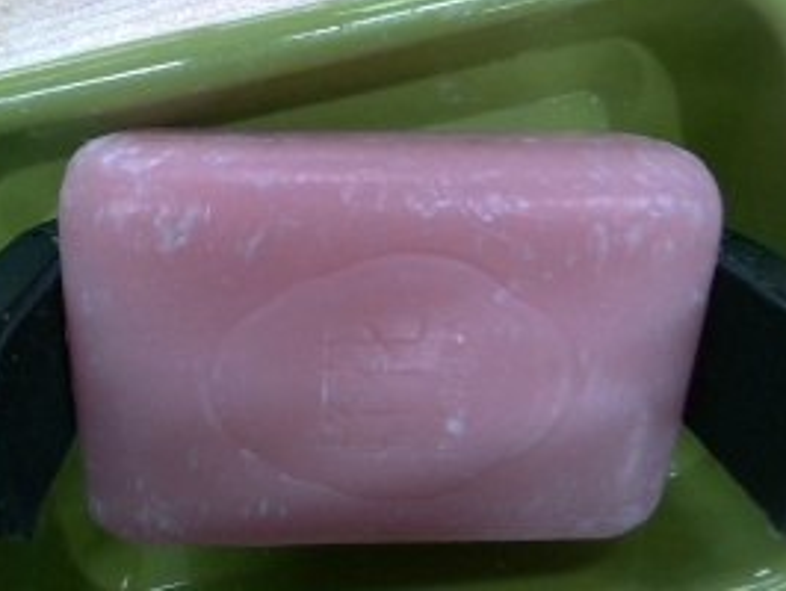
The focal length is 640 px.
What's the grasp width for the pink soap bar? around 4.9 centimetres
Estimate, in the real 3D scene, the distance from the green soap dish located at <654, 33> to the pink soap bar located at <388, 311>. around 5.8 centimetres
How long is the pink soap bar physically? around 7.2 centimetres
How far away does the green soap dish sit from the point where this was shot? around 9.0 centimetres
